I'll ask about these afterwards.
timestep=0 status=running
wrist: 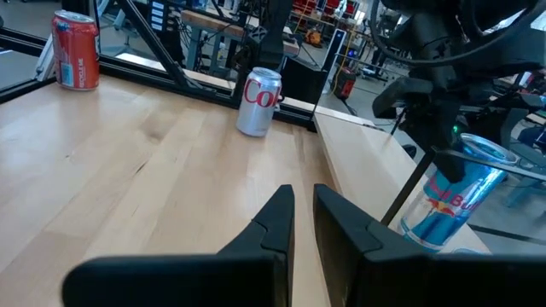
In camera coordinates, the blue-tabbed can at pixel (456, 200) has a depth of 27 cm.
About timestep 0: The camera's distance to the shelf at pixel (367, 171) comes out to 46 cm.
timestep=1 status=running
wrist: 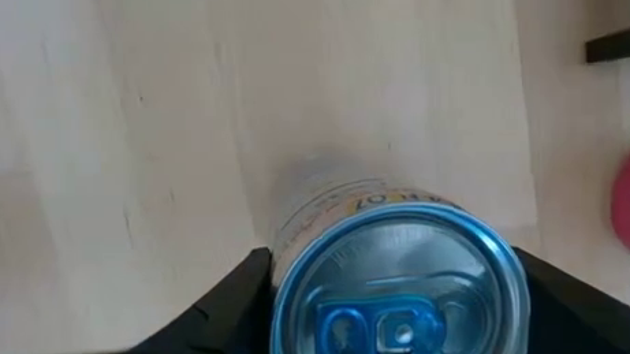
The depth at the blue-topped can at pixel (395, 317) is 8 cm.
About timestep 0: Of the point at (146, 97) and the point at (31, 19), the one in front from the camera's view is the point at (146, 97).
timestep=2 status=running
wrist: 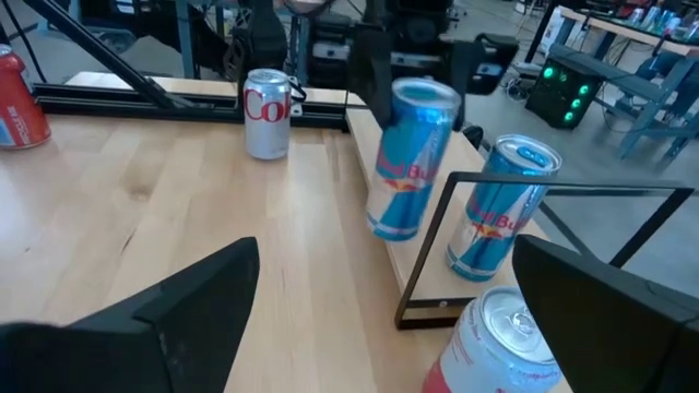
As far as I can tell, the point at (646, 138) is 314 cm from the camera.
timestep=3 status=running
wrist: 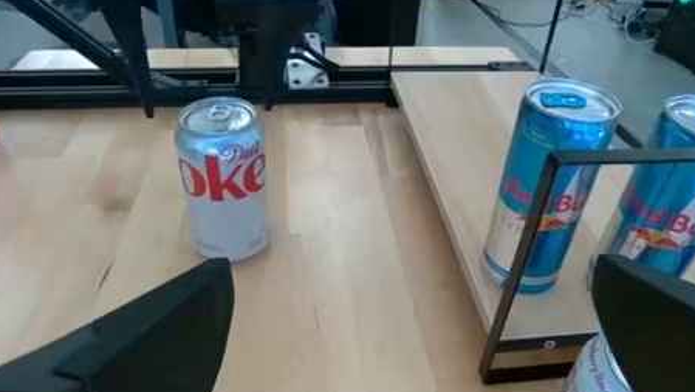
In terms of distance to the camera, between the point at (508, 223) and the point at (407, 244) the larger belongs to the point at (407, 244).
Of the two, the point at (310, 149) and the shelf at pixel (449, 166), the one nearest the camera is the shelf at pixel (449, 166).
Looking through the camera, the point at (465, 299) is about 39 cm away.
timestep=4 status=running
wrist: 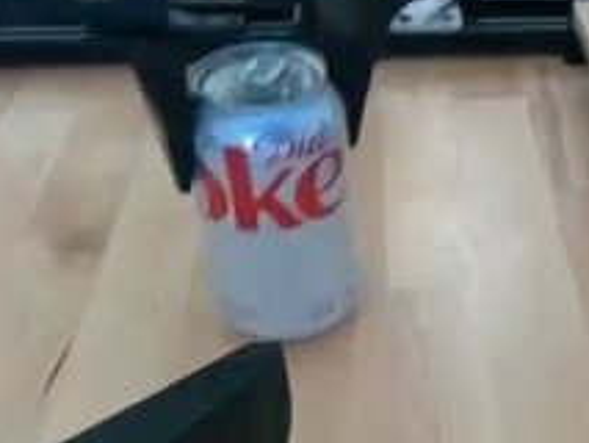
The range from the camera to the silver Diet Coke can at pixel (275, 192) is 37 cm.
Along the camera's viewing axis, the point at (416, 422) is 38 cm out.
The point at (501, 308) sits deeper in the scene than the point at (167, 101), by 7 cm.
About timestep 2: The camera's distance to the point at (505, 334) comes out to 21 cm.
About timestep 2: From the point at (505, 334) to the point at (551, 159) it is 15 cm.
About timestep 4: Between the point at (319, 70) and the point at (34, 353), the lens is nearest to the point at (319, 70).
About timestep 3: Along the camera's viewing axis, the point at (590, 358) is 22 cm out.
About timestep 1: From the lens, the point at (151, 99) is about 21 cm away.
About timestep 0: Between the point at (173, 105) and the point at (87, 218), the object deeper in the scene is the point at (173, 105).
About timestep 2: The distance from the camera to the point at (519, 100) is 347 cm.
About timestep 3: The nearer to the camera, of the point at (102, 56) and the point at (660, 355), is the point at (660, 355).
